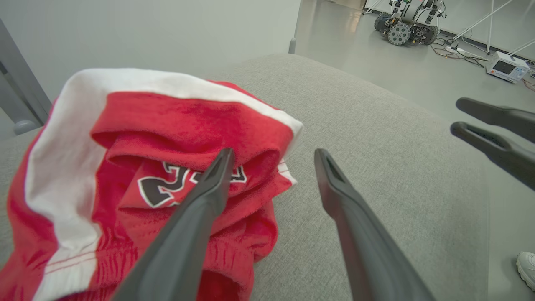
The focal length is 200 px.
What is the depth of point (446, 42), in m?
2.412
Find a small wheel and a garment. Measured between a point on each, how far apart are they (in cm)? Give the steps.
Small wheel: pixel (400, 31), depth ≈ 199.4 cm
Garment: pixel (142, 124), depth ≈ 8.5 cm
Difference across the image ≈ 177.3 cm
Depth difference = 199.4 - 8.5 = 190.9 cm
Total distance = sqrt(difference across the image^2 + depth difference^2) = sqrt(177.3^2 + 190.9^2) = 260.5 cm
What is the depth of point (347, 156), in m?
0.248
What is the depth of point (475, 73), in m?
1.853
